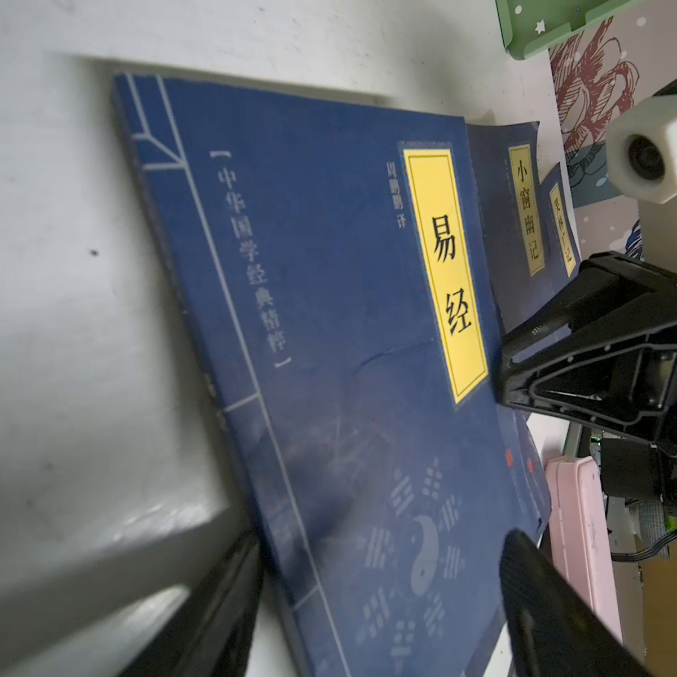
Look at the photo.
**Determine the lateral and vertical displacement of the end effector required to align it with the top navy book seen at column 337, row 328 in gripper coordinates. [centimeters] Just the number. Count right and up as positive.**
[-1, 4]

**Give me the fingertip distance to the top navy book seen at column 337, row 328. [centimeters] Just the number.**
5

